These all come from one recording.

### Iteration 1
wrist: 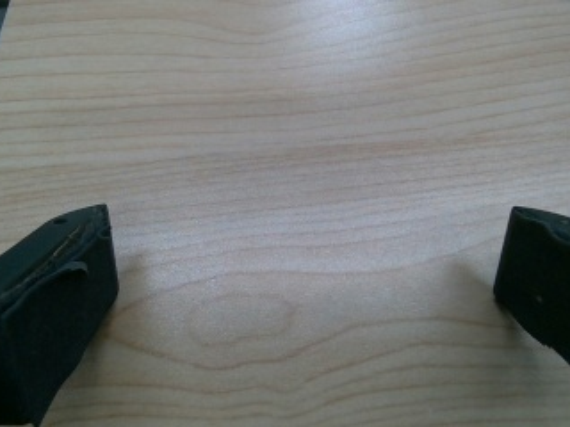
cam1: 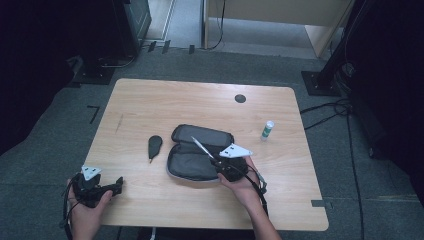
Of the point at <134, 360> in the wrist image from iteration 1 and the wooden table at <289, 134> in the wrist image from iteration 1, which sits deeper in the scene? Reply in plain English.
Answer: The wooden table at <289, 134> in the wrist image from iteration 1 lies farther out.
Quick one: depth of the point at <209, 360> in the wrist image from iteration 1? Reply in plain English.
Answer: The point at <209, 360> in the wrist image from iteration 1 sits about 3.5 inches away.

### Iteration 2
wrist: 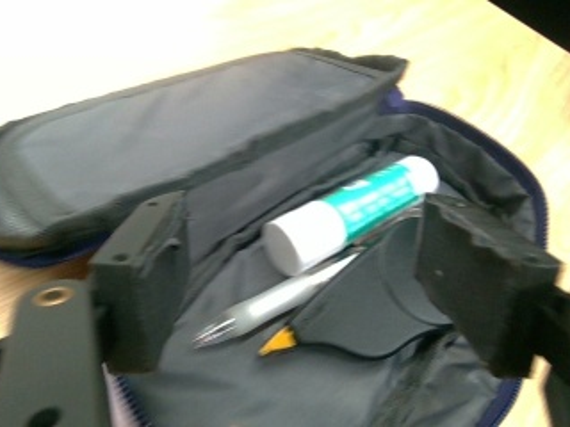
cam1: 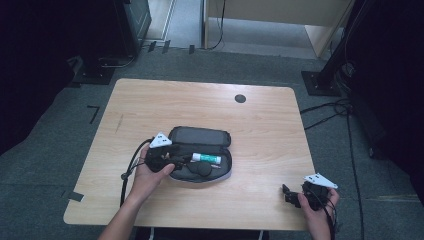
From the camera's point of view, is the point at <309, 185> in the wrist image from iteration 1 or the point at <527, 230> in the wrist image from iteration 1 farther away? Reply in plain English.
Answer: The point at <309, 185> in the wrist image from iteration 1 is further away.
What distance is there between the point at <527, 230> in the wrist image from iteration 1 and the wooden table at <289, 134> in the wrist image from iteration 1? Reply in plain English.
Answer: I get 2.6 inches.
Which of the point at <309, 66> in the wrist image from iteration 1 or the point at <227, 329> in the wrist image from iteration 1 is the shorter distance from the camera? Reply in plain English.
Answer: The point at <227, 329> in the wrist image from iteration 1 is closer.
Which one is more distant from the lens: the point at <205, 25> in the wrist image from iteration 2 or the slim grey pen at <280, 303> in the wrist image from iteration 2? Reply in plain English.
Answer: The point at <205, 25> in the wrist image from iteration 2, I'd say.
